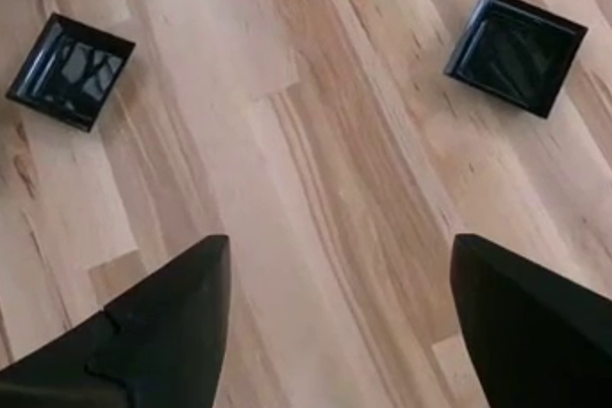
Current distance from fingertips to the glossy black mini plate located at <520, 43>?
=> From the fingertips, the distance to the glossy black mini plate located at <520, 43> comes to 10.7 in.
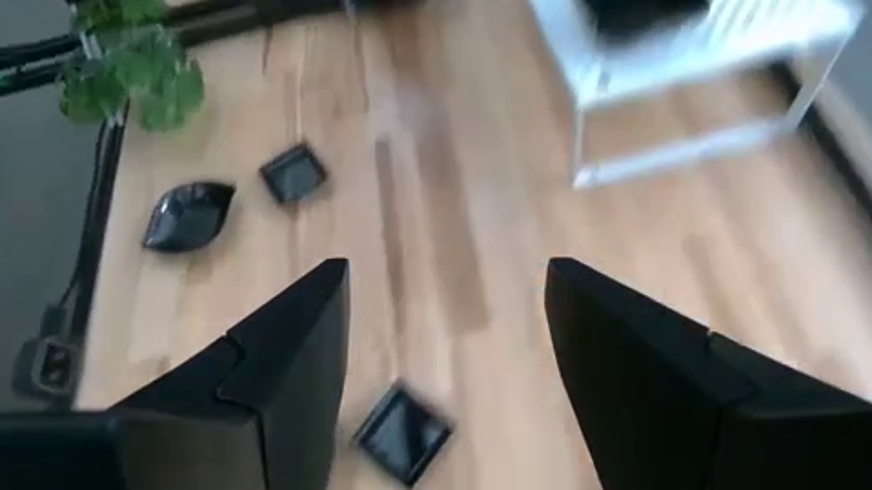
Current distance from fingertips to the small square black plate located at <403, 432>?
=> From the fingertips, the distance to the small square black plate located at <403, 432> comes to 16.1 in.
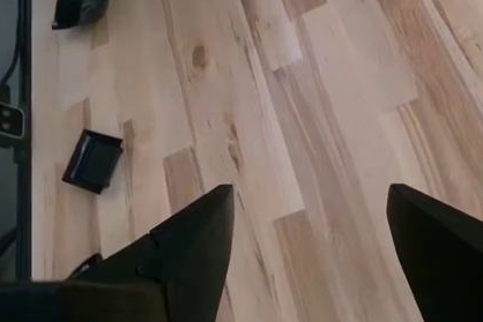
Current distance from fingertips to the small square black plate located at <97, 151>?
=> From the fingertips, the distance to the small square black plate located at <97, 151> comes to 14.5 in.
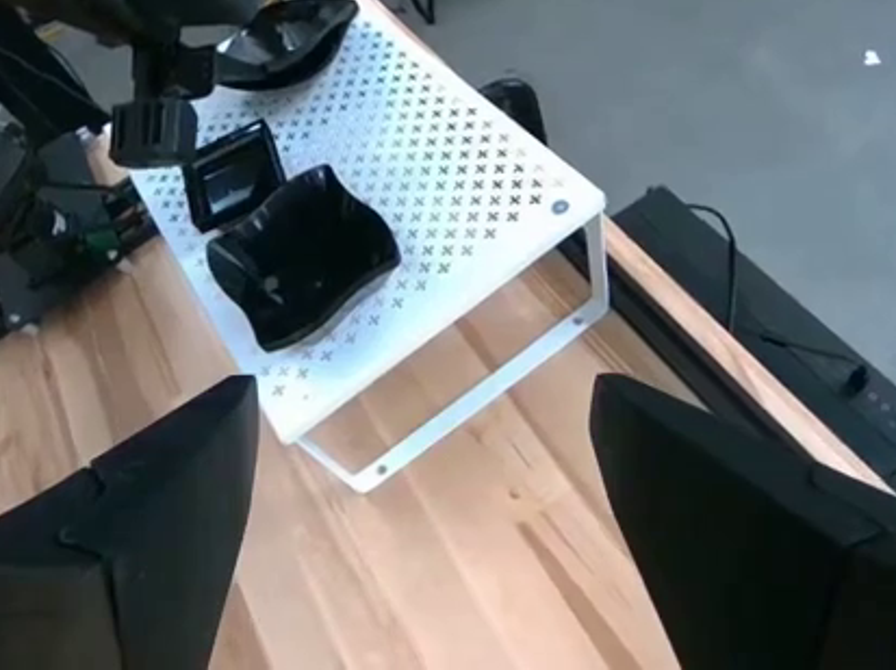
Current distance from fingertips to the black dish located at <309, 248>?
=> From the fingertips, the distance to the black dish located at <309, 248> comes to 11.5 in.
